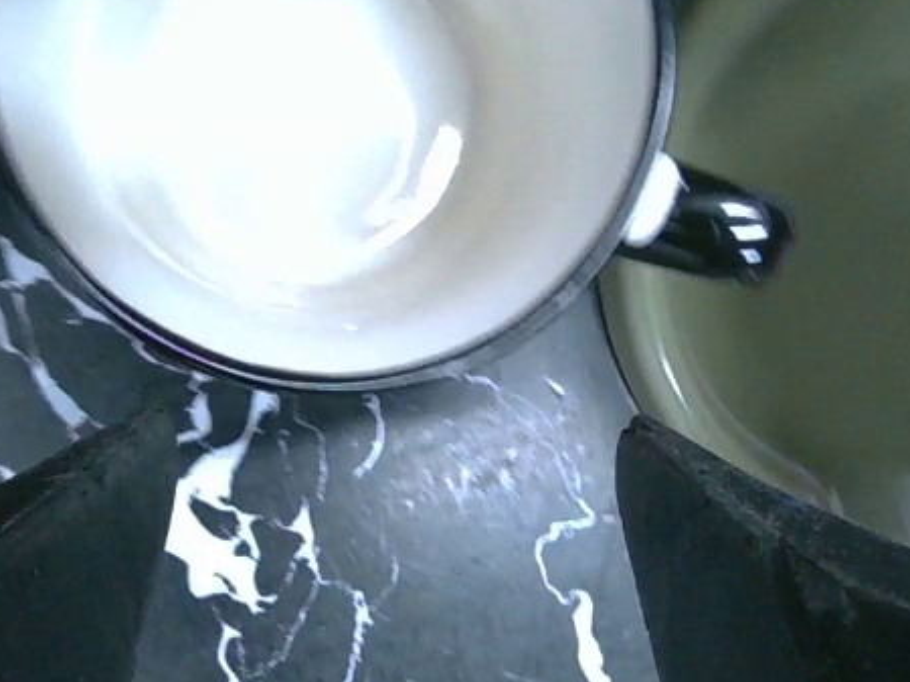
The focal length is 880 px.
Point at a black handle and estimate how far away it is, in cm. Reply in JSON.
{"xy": [708, 223], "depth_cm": 12.9}
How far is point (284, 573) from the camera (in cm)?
21.8
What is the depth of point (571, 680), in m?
0.232
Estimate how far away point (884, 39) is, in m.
0.213
